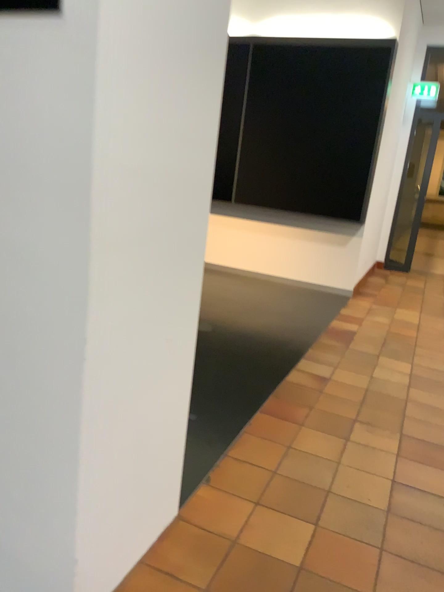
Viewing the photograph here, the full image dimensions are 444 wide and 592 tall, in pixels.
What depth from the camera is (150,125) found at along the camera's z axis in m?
1.22

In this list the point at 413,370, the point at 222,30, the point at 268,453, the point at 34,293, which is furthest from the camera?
the point at 413,370

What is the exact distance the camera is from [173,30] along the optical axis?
1222mm

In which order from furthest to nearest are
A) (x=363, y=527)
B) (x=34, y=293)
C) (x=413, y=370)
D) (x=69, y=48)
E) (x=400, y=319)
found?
(x=400, y=319) → (x=413, y=370) → (x=363, y=527) → (x=34, y=293) → (x=69, y=48)

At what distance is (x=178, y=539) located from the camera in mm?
1755

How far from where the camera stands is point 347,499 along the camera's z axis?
6.78ft

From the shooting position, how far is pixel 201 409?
8.86 ft

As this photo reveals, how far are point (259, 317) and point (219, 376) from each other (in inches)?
50.8

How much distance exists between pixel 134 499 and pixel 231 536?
47 cm

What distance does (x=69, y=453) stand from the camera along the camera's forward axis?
1.22 metres

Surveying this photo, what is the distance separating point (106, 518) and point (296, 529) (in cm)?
80

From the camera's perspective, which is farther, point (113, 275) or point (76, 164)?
point (113, 275)

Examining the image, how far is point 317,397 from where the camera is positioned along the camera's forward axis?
296 centimetres

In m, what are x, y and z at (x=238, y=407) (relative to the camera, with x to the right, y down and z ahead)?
(0.10, 0.66, 2.77)

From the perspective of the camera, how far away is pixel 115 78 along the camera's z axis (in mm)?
1066

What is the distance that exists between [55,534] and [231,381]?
1855 millimetres

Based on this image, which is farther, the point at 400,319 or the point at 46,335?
the point at 400,319

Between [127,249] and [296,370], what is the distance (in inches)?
91.3

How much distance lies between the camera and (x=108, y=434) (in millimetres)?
1337

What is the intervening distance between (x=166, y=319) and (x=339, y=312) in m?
3.45

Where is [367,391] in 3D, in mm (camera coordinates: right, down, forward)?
(935, 646, 3139)

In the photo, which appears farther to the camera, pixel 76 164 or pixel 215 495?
pixel 215 495

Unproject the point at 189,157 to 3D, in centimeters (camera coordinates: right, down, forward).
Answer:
(-9, -39, 144)
